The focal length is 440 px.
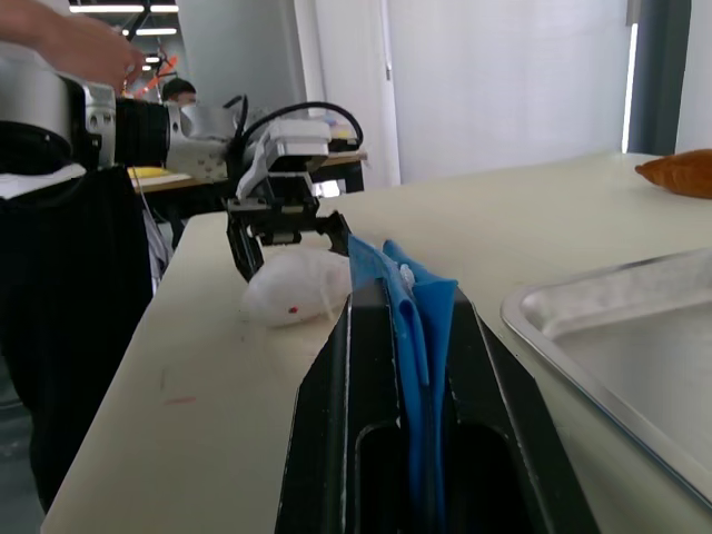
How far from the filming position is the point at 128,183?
850 millimetres

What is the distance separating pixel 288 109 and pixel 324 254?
121 millimetres

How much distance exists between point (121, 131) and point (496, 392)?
1.165ft

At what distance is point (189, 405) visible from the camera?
0.810ft

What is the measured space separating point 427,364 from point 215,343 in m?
0.272

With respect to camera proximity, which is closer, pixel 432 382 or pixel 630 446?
pixel 432 382

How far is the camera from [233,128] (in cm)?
36.3

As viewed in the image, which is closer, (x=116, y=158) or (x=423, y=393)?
(x=423, y=393)

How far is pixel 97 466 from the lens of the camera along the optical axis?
0.208 metres

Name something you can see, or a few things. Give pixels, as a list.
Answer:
- person (67,38)

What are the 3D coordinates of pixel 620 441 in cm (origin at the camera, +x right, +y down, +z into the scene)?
(11.5, 7.8, 18.8)

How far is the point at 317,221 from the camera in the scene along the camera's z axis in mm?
343

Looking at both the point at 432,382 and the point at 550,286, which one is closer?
the point at 432,382

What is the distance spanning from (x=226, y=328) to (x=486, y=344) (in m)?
0.288

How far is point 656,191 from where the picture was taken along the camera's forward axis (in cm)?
56.4

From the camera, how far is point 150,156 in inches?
13.81

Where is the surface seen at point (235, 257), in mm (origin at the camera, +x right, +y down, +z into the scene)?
(-94, -4, 347)

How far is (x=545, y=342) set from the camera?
24.1 centimetres
